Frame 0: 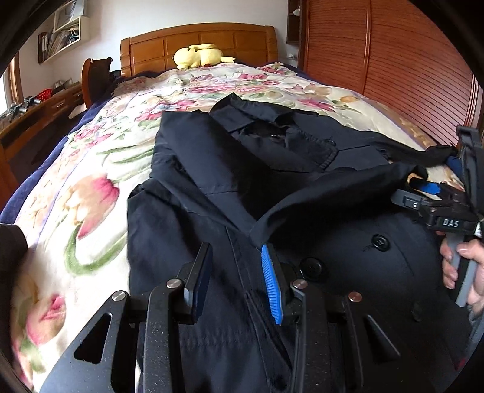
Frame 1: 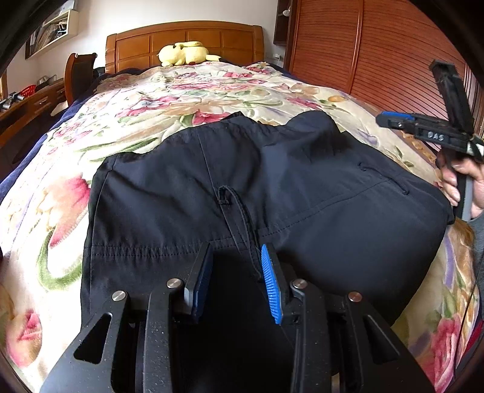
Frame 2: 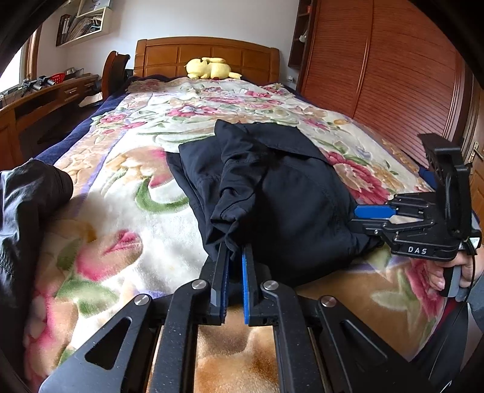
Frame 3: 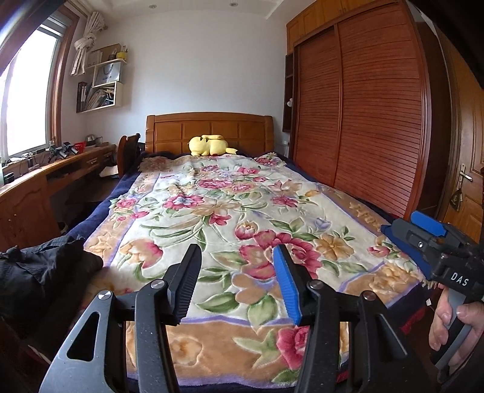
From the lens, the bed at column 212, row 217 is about 729 millimeters away.
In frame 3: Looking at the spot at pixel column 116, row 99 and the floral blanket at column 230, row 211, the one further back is the spot at pixel column 116, row 99.
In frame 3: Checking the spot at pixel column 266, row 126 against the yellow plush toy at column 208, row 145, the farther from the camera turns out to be the spot at pixel column 266, row 126.
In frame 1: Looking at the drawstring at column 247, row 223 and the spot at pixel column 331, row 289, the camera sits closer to the spot at pixel column 331, row 289.
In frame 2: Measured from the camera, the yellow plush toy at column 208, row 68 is 1153 millimeters away.
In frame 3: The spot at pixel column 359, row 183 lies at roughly 915 millimeters from the camera.
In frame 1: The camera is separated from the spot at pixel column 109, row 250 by 117 millimeters.
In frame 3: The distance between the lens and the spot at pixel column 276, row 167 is 1530 millimeters.
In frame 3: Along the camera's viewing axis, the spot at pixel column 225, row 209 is 805 millimeters out.
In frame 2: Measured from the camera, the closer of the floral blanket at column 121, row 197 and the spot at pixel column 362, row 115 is the floral blanket at column 121, row 197.
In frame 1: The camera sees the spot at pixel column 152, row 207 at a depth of 149 millimeters.
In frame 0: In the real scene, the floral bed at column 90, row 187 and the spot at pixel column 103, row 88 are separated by 1070 millimeters, point to point.
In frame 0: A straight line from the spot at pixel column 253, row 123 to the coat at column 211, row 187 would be 225 millimeters long.
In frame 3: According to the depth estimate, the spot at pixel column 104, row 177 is 1313 millimeters from the camera.
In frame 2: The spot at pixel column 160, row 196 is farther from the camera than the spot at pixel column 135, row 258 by 80 millimeters.
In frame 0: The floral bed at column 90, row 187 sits 233 millimeters from the camera.
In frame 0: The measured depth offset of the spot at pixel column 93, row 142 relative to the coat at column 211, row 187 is 210 millimeters.
